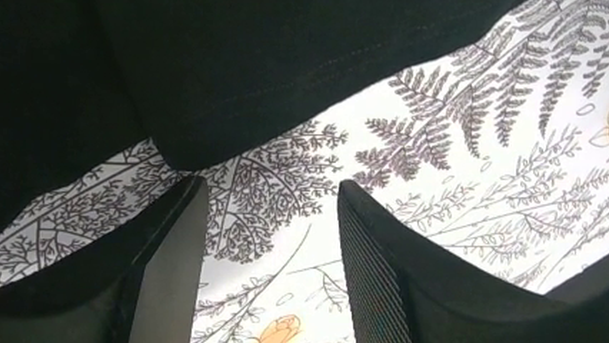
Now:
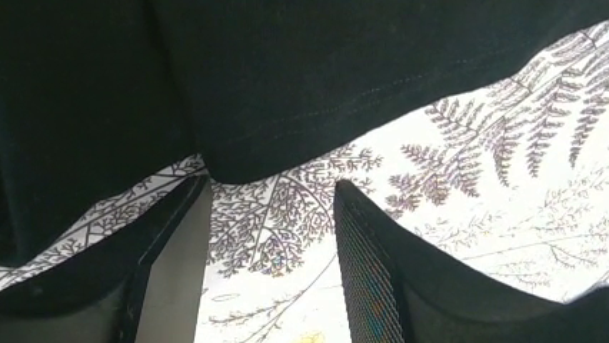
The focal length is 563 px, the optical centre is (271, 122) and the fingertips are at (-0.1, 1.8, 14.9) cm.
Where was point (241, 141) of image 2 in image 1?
[194, 123]
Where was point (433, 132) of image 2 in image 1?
[399, 104]
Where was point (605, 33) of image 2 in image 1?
out of view
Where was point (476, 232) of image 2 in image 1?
[449, 205]
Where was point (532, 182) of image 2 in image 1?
[503, 151]
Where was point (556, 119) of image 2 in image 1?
[524, 85]
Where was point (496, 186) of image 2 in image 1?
[467, 157]
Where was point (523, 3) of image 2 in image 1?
out of view
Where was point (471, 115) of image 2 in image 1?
[436, 84]
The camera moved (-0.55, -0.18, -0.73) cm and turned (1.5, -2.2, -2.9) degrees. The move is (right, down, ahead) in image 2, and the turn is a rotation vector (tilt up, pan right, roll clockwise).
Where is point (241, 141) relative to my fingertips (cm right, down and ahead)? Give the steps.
In image 1: (194, 123)
Lens distortion: small
Corrected for the turn = (194, 123) rotated by (-1.5, 2.2, 2.9) degrees = (216, 134)
Parallax in x = 216 - 241 = -25 px
Pixels from centre = 216 - 271 = -55 px
Depth = (focal length × move right - pixels from centre × move ahead) / parallax = (563 × (-0.55) - (-55) × (-0.73)) / (-25) = (-309.65 - 40.15) / (-25) = -349.8 / (-25) = 14.0 cm
Right of the camera = (x - centre x) × depth / focal length = (241 - 271) × 14.0 / 563 = -0.7 cm
Down from the camera = (y - centre y) × depth / focal length = (141 - 122) × 14.0 / 563 = 0.5 cm
Offset = (right, down, depth) - fingertips = (-0.7, 0.5, 14.0) - (-0.1, 1.8, 14.9) = (-0.6, -1.3, -0.9) cm
Would closing now pinch that exact spot? maybe
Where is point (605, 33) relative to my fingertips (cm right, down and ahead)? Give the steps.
In image 1: out of view, so can't triangulate
Depth by eye ≈ 17.4 cm
Right of the camera ≈ 10.5 cm
Down from the camera ≈ -2.8 cm
Offset = (right, down, depth) - fingertips = (10.5, -2.8, 17.4) - (-0.1, 1.8, 14.9) = (10.6, -4.6, 2.5) cm
Would closing now pinch that exact spot? no
